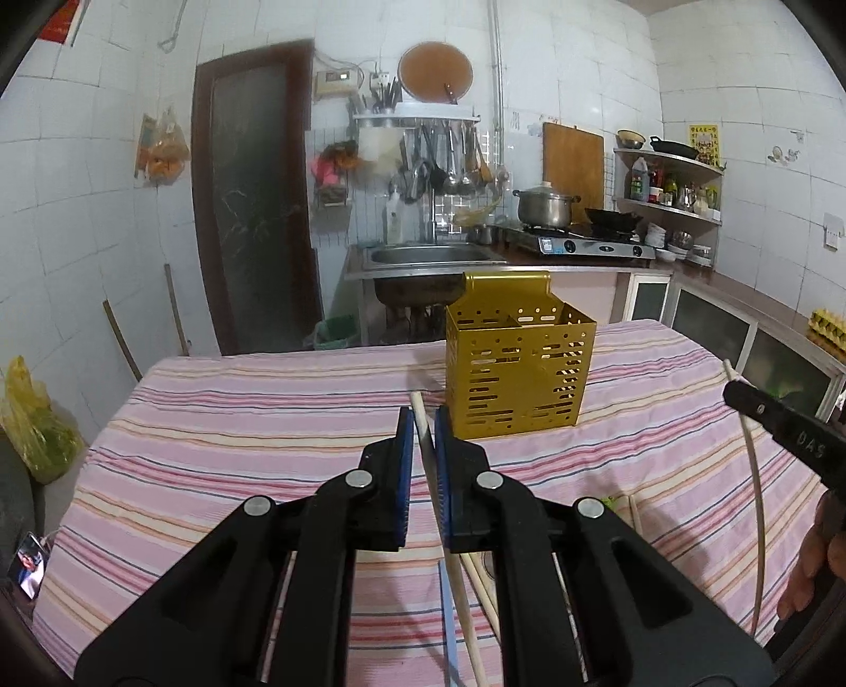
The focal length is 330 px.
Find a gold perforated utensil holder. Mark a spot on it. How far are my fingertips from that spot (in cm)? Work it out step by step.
Where the fingertips would meet: at (422, 422), depth: about 13.1 cm
Gold perforated utensil holder: at (518, 346), depth: about 30.2 cm
Forward = object depth - fingertip depth = 30.2 - 13.1 = 17.1 cm
Right of the fingertips: about 9.1 cm
Down from the fingertips: about -2.6 cm
Distance = sqrt(forward^2 + right^2 + down^2) = sqrt(17.1^2 + 9.1^2 + (-2.6)^2) = 19.5 cm
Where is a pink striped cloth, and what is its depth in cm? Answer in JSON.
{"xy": [207, 435], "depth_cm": 31.5}
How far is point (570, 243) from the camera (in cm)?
117.4
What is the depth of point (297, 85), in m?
1.127
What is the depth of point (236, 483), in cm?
26.2
